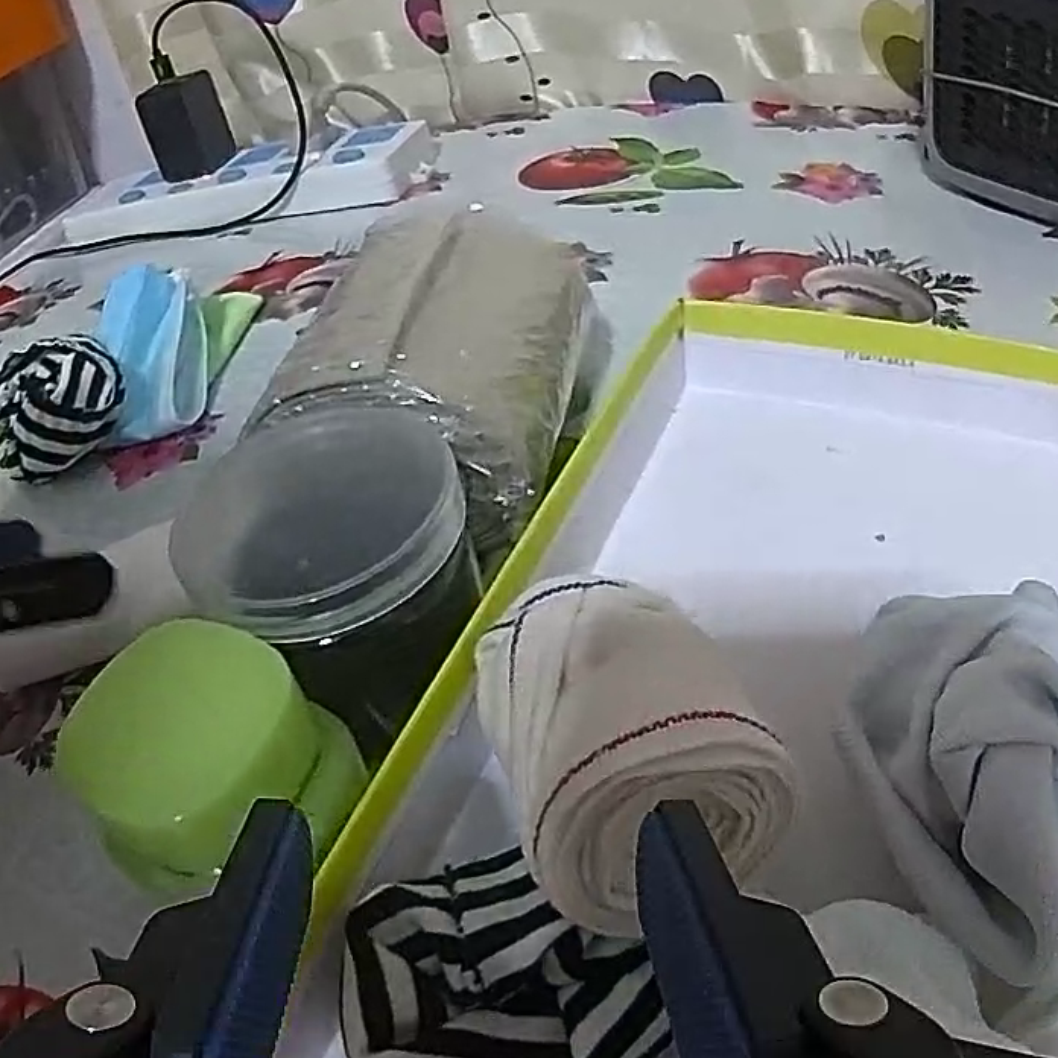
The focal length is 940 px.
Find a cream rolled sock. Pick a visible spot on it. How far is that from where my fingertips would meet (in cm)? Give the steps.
Where the fingertips would meet: pixel (473, 849), depth: about 12.9 cm
Cream rolled sock: pixel (625, 744), depth: about 14.4 cm
Forward = object depth - fingertip depth = 14.4 - 12.9 = 1.5 cm
Right of the fingertips: about 2.4 cm
Down from the fingertips: about -1.3 cm
Total distance = sqrt(forward^2 + right^2 + down^2) = sqrt(1.5^2 + 2.4^2 + (-1.3)^2) = 3.1 cm
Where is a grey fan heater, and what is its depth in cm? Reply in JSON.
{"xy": [1035, 105], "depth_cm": 32.1}
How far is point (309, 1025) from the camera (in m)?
0.169
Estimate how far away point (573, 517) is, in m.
0.245
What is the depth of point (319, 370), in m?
0.249
